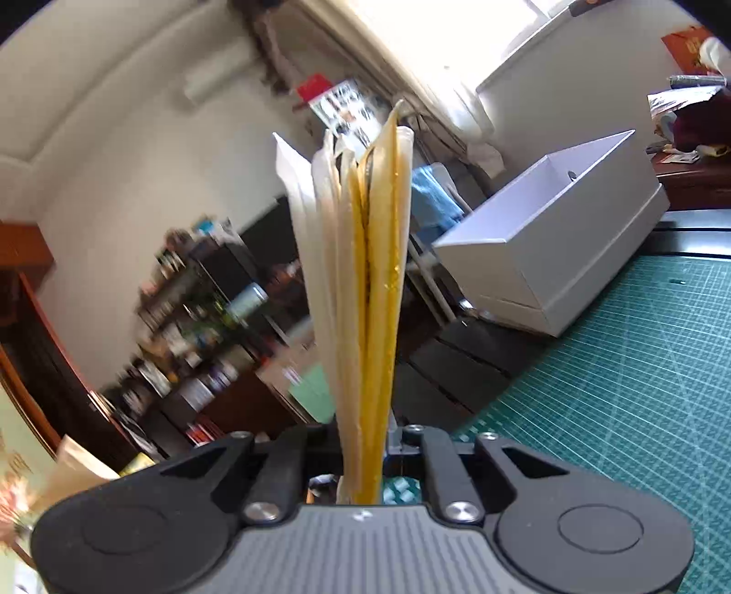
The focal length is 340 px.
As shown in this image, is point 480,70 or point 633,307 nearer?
point 633,307

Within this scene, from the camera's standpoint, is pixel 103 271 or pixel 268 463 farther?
pixel 103 271

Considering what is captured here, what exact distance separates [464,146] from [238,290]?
1364 millimetres

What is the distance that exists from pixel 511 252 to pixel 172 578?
1.024 feet

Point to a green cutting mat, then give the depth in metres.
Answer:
[640,389], 0.190 metres

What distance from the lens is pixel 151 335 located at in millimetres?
1993

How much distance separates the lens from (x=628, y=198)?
0.284 m

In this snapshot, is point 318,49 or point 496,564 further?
point 318,49

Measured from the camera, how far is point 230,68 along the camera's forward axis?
1.671m

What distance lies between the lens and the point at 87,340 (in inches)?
76.73

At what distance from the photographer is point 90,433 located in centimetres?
173.8

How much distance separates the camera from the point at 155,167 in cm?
183.9

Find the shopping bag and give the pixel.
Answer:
[361, 274]

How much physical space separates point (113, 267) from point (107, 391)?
2.951ft

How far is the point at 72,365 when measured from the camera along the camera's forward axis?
5.311 ft

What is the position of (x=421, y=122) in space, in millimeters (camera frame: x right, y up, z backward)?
(263, 988, -1376)

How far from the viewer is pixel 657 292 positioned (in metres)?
0.242

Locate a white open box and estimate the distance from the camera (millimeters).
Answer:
[562, 238], 284 millimeters

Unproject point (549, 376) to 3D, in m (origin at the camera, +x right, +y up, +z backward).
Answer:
(0.170, -0.041, -0.281)

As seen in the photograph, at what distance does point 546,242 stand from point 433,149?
1.486m
